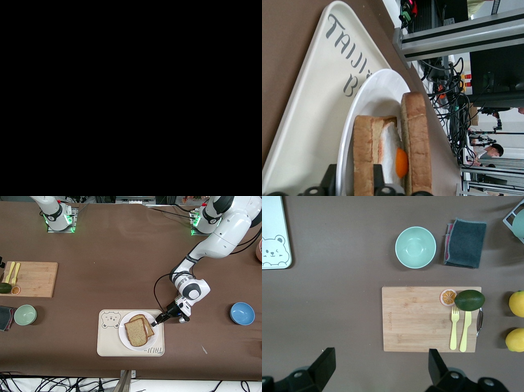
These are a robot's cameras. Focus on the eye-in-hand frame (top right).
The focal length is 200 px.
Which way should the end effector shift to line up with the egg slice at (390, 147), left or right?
right
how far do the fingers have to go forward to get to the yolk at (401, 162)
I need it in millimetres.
45 mm
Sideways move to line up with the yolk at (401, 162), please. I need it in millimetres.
right: 47 mm
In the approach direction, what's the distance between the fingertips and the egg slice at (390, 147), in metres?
0.044 m
